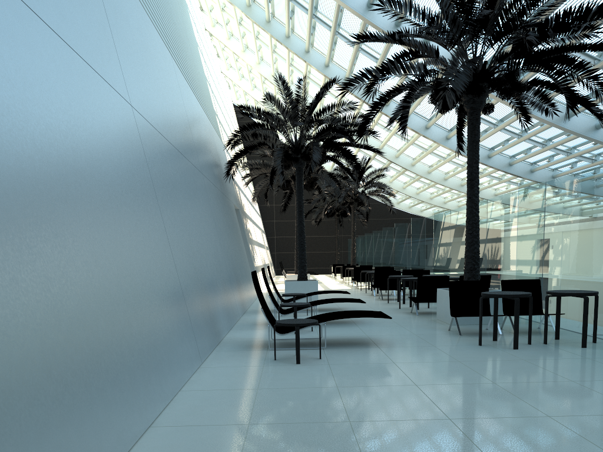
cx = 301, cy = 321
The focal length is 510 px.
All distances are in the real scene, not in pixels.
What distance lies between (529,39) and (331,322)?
583 cm

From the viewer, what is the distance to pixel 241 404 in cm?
477

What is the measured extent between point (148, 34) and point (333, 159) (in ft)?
27.2

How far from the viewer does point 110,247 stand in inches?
168

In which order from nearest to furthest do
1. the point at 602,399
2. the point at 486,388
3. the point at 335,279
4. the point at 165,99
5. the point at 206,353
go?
the point at 602,399 < the point at 486,388 < the point at 206,353 < the point at 165,99 < the point at 335,279

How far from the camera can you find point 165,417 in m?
4.40

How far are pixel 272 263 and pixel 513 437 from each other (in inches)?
1422

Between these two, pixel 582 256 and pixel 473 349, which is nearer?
pixel 473 349

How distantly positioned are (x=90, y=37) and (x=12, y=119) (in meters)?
2.68

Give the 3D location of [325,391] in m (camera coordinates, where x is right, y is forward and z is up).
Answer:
(0.24, 5.14, -0.70)

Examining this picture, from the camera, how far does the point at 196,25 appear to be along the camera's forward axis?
20905 millimetres

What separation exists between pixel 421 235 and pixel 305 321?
40.9ft

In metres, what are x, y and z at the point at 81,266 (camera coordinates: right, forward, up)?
(-1.53, 3.58, 0.38)

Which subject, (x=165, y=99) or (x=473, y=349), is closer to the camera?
(x=473, y=349)

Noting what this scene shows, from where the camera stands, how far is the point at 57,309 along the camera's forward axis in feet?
10.1

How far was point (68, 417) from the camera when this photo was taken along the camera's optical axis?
289cm

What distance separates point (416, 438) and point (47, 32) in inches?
167

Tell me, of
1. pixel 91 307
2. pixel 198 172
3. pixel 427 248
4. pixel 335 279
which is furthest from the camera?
pixel 335 279

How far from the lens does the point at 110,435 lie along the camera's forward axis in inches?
133

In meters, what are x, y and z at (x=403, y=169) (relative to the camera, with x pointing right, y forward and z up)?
(6.03, 30.28, 8.99)

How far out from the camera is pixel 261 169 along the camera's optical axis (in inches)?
790

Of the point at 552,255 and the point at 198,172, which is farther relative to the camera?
the point at 198,172

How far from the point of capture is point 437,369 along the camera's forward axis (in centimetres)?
605
